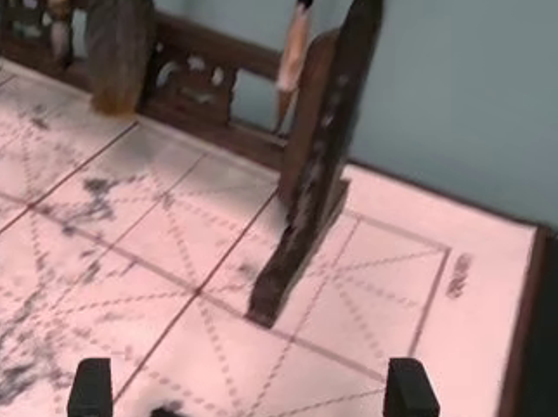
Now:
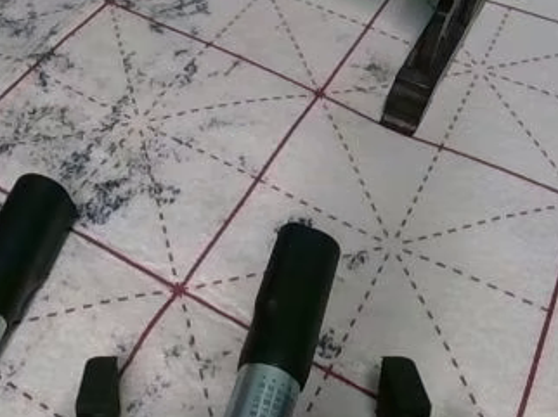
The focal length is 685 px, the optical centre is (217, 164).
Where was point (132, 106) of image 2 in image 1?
[42, 301]
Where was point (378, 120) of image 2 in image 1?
[244, 315]
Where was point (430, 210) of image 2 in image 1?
[278, 394]
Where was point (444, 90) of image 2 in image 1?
[300, 289]
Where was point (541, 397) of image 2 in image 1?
out of view
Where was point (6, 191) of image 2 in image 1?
out of view
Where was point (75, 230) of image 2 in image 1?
out of view
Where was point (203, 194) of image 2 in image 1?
hidden
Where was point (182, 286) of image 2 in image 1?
out of view
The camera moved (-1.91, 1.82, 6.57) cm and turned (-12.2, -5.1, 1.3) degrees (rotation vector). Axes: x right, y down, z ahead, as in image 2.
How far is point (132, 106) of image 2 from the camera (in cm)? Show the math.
Match in image 1: (42, 301)
Lens distortion: small
With the camera's turn undone = (42, 301) rotated by (12.2, 5.1, -1.3) degrees = (110, 155)
Shift in y = 155 - 106 = 49 px
Pixels from centre = 155 - 164 = -9 px
Depth = (focal length * move down - pixels from centre * move ahead) / shift = (685 * 1.82 - (-9) * 6.57) / 49 = (1246.7 - (-59.13)) / 49 = 1305.83 / 49 = 26.6 cm
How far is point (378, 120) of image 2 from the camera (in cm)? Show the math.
Match in image 1: (244, 315)
Lens distortion: small
With the camera's turn undone = (244, 315) rotated by (12.2, 5.1, -1.3) degrees = (306, 166)
Shift in x = 306 - 378 = -72 px
Pixels from centre = 306 - 217 = 89 px
Depth = (focal length * move right - pixels from centre * move ahead) / shift = (685 * (-1.91) - 89 * 6.57) / (-72) = (-1308.35 - 584.73) / (-72) = -1893.08 / (-72) = 26.3 cm
